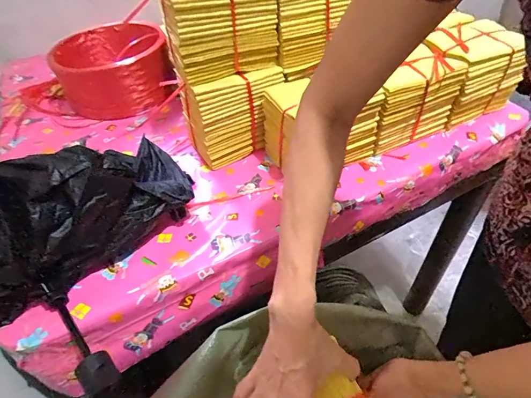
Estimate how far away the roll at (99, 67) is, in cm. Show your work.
Endpoints: (49, 67), (169, 67)
Actual size ≈ 29.9 cm
Size in the image = 169 - 49 = 120 px
Focal length ≈ 350 px
Distance from the camera = focal length × actual size / size in the image = 350 × 29.9 / 120 = 87.2 cm
